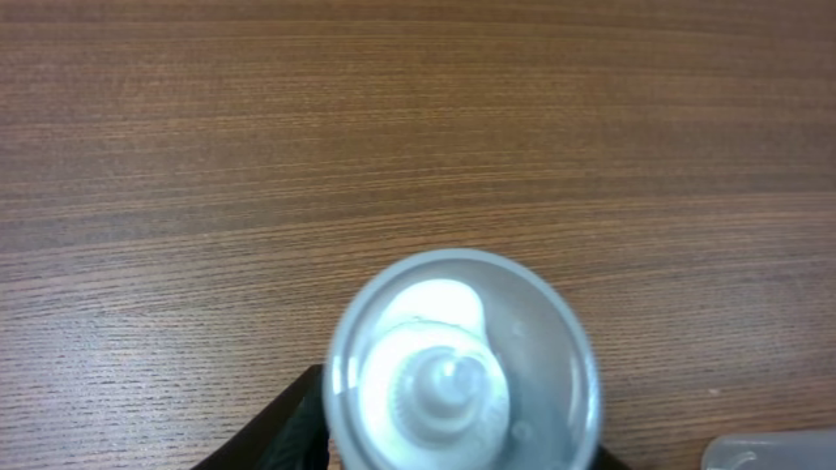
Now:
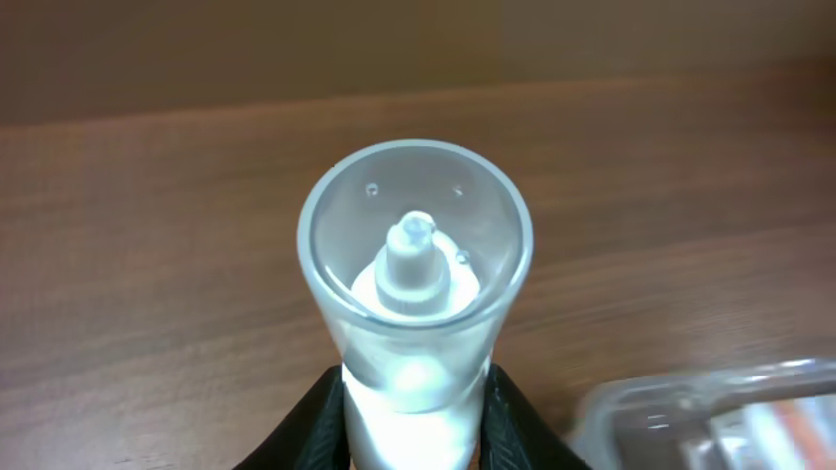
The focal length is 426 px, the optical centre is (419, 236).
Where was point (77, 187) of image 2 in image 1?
out of view
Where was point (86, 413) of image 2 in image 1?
[56, 299]
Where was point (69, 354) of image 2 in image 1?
[37, 216]
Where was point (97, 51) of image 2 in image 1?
out of view
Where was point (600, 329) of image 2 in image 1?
[749, 290]
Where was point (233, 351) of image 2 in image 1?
[262, 246]
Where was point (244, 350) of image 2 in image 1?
[278, 246]
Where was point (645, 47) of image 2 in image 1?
out of view
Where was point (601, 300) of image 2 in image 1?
[751, 253]
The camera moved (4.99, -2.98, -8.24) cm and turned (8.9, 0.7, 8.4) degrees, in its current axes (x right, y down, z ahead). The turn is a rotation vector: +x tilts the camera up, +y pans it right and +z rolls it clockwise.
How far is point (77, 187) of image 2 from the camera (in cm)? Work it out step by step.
Same point in image 1: out of view, so can't triangulate
Depth by eye ≈ 35.1 cm
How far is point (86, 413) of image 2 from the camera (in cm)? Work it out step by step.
Same point in image 1: (56, 299)
Lens distortion: small
Without the rotation = (56, 299) rotated by (-8.9, -0.7, -8.4) degrees = (49, 427)
Parallax in x = 49 − 86 = -37 px
Pixels from centre = 49 − 419 = -370 px
Depth = (focal length × move right − pixels from centre × move ahead) ÷ parallax = (426 × 4.99 − (-370) × (-8.24)) ÷ (-37) = (2125.74 − 3048.8) ÷ (-37) = -923.06 ÷ (-37) = 24.9 cm
